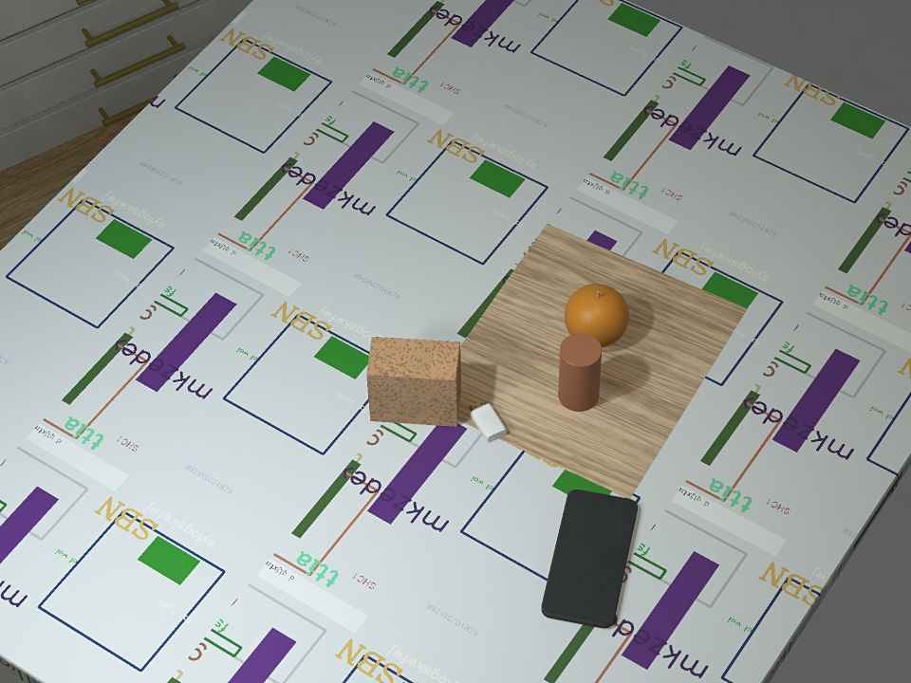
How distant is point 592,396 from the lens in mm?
2382

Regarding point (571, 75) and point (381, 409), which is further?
point (571, 75)

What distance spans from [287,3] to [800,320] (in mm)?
788

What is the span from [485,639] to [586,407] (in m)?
0.304

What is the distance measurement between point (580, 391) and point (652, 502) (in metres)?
0.144

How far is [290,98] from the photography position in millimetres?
2683

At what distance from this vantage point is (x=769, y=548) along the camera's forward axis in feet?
7.510

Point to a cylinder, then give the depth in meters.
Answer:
(579, 372), 2.338 meters

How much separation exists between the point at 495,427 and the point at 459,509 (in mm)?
105

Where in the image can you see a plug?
(487, 421)

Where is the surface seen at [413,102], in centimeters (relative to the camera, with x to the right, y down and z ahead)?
(-5.1, -29.0, 267.5)

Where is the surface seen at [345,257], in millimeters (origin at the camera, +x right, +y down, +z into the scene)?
(-126, -97, 2532)

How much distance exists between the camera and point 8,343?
246.5 cm

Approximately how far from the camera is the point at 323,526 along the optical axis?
2314 mm

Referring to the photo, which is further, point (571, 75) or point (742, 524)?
point (571, 75)

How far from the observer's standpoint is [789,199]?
2573 millimetres

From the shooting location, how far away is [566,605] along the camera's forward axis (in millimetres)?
2243

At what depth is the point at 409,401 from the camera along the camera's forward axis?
2356mm
